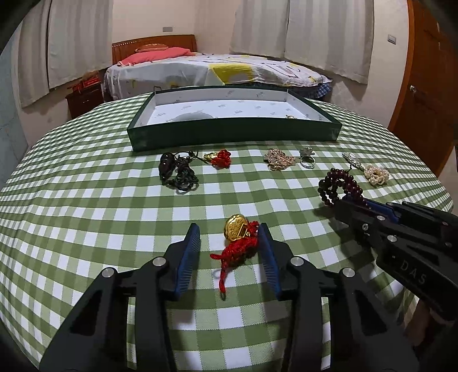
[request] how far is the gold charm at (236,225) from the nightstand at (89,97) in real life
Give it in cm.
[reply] about 216.2 cm
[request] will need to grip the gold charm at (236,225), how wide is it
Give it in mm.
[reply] about 19 mm
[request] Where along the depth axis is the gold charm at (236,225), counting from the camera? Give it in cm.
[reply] about 12.0 cm
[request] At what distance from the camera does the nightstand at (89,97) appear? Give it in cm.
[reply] about 129.0 cm
